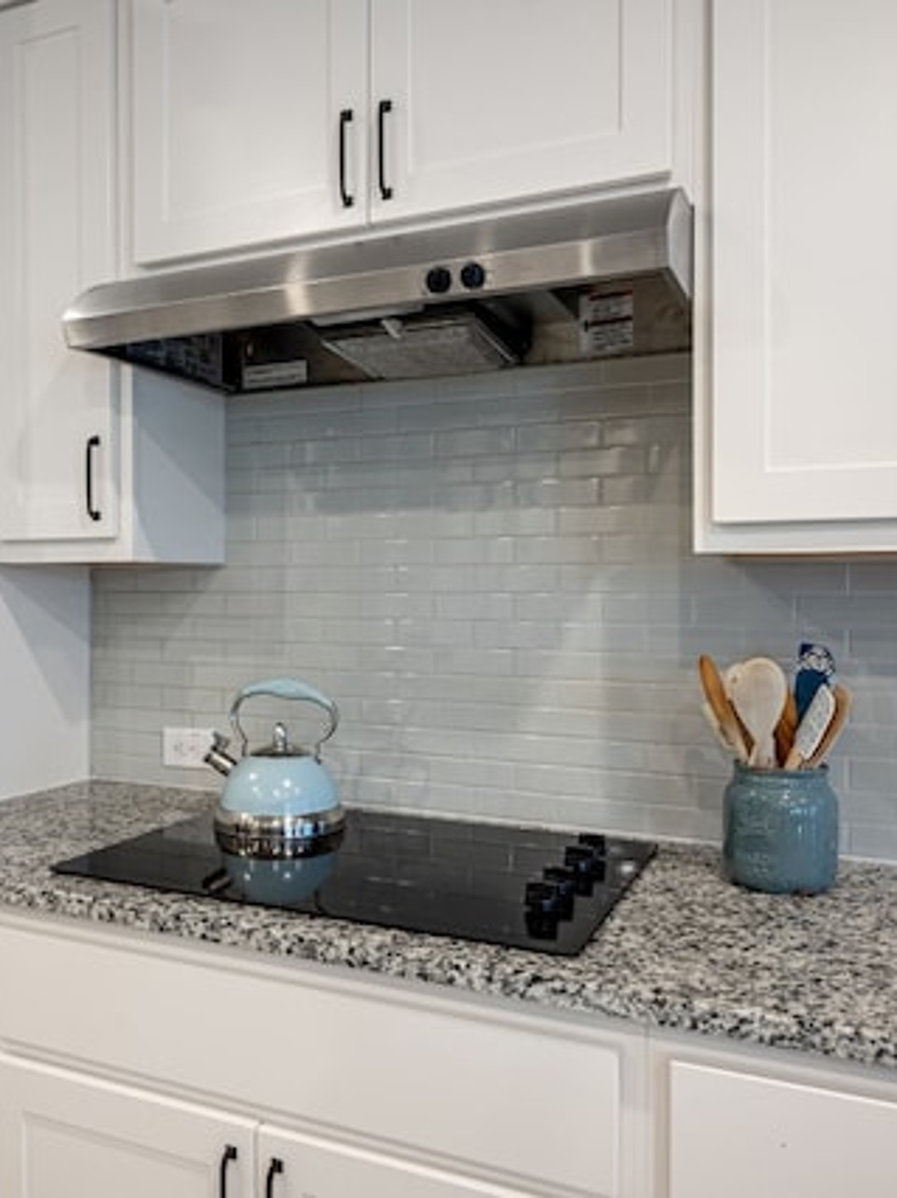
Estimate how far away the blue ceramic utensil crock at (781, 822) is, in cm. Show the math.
Edge pixels: (781, 769), (781, 894)
Real span ≈ 17.6 cm
Span in the image = 894 - 769 = 125 px
Focal length ≈ 1020 px
Depth = focal length × real span / span in the image = 1020 × 17.6 / 125 = 143.6 cm
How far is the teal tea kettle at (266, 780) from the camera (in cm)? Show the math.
Edge pixels: (274, 679), (274, 860)
Real span ≈ 30.2 cm
Span in the image = 860 - 679 = 181 px
Depth = focal length × real span / span in the image = 1020 × 30.2 / 181 = 170.2 cm
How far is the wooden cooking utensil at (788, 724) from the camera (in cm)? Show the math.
Edge pixels: (792, 692), (779, 767)
Real span ≈ 10.9 cm
Span in the image = √((792 - 779)² + (767 - 692)²) = 76 px
Depth = focal length × real span / span in the image = 1020 × 10.9 / 76 = 146.3 cm
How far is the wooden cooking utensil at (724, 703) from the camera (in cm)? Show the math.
Edge pixels: (699, 657), (745, 762)
Real span ≈ 17.0 cm
Span in the image = √((745 - 699)² + (762 - 657)²) = 115 px
Depth = focal length × real span / span in the image = 1020 × 17.0 / 115 = 150.8 cm
